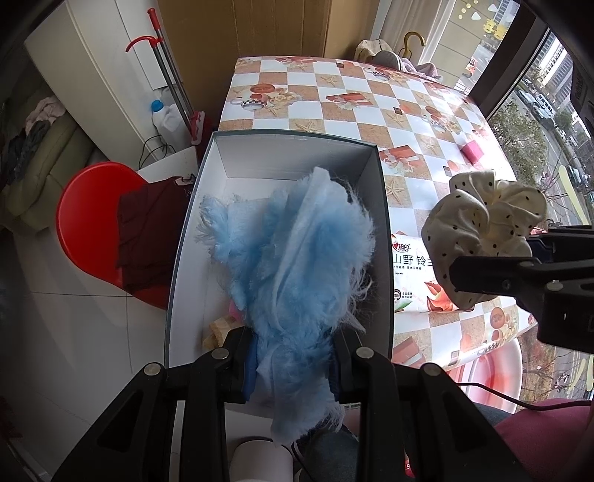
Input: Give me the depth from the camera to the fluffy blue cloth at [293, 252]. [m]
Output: 0.078 metres
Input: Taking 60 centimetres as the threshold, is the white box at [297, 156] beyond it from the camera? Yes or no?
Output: no
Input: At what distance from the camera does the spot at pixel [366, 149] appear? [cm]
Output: 25.2 centimetres
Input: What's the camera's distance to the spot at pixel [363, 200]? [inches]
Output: 11.4 inches
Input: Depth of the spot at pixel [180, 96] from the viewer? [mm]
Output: 634 millimetres
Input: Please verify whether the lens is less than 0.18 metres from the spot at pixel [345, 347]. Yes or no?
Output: yes
